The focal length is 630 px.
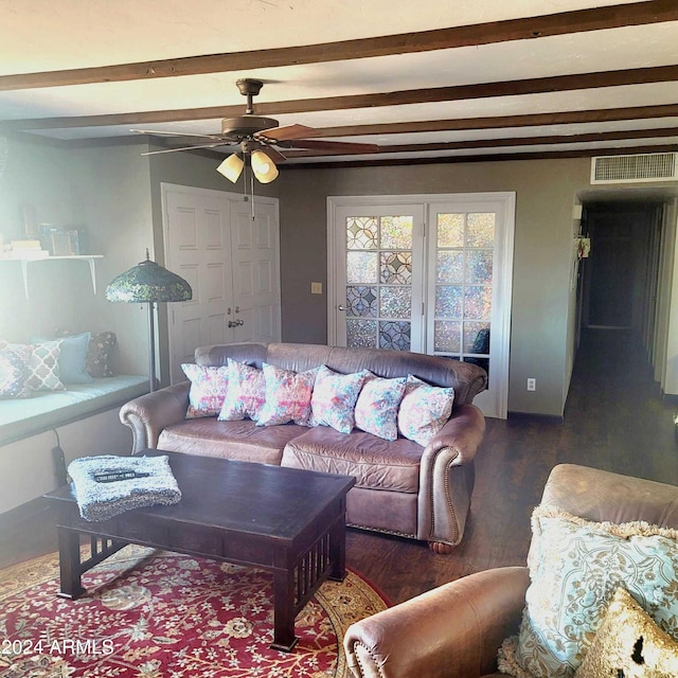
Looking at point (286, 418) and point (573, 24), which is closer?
point (573, 24)

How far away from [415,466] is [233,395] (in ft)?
4.39

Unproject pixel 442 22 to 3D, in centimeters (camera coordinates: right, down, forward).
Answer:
(35, -108, 214)

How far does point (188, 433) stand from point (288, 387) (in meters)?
0.67

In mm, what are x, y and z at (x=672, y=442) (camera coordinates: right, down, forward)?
(2723, 844, 5121)

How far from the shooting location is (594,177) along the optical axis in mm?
5199

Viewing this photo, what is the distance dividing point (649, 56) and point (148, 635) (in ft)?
10.4

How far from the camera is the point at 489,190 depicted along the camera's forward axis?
5527 millimetres

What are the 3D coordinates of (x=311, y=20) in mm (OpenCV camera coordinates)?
(-92, -1087, 2139)

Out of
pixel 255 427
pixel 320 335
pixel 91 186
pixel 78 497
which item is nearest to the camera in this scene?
pixel 78 497

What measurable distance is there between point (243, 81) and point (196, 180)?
2.33 metres

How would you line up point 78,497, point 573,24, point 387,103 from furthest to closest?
point 387,103 → point 78,497 → point 573,24

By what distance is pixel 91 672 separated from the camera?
235 cm

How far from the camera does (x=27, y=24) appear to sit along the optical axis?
7.14 ft

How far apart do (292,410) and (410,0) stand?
2.49 m

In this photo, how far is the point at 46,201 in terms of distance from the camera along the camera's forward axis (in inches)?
184

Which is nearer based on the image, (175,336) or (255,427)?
(255,427)

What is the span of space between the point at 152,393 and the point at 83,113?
69.6 inches

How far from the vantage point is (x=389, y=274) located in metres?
6.03

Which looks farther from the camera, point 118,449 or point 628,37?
point 118,449

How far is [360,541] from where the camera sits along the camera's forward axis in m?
3.39

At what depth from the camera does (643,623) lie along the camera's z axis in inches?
56.6

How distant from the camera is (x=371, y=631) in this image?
1567 mm
